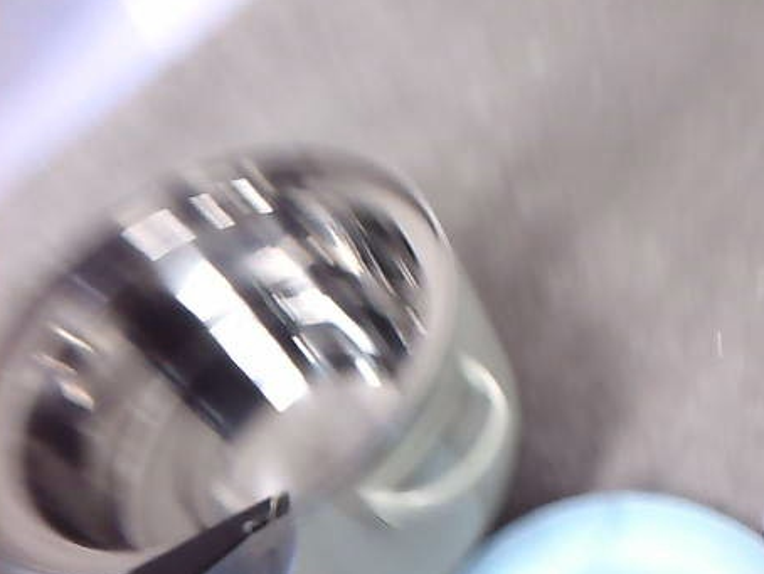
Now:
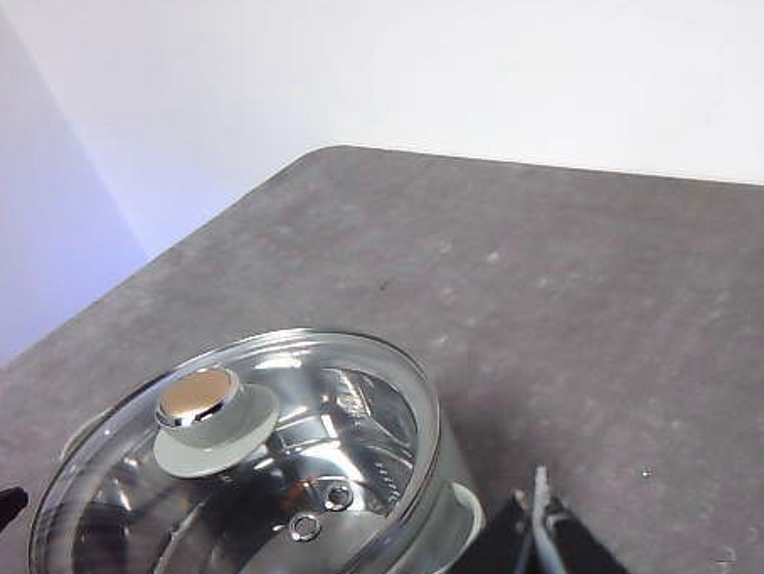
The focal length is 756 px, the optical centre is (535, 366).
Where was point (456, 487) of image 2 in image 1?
[474, 371]
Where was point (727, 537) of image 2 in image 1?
out of view
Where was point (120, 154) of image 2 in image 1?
out of view
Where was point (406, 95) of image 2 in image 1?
out of view
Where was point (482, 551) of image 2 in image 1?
on the gripper
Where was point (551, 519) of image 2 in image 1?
on the gripper
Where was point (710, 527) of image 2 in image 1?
out of view
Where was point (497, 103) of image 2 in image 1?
out of view
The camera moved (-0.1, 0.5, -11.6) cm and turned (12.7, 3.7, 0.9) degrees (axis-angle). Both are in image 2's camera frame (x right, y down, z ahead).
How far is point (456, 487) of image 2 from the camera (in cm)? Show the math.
Same point in image 1: (474, 371)
Lens distortion: small
With the camera's turn undone = (474, 371) rotated by (-12.7, -3.7, -0.9) degrees = (423, 544)
Disparity in y = 544 − 487 = 57 px
Pixels from centre = 544 − 366 = 178 px
Depth = (focal length × move down − pixels from centre × move ahead) / disparity = (756 × 0.5 − 178 × (-11.6)) / 57 = (378 − (-2064.8)) / 57 = 2442.8 / 57 = 42.9 cm
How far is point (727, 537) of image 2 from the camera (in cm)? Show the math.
Same point in image 1: out of view, so can't triangulate
Estimated depth ≈ 50.3 cm
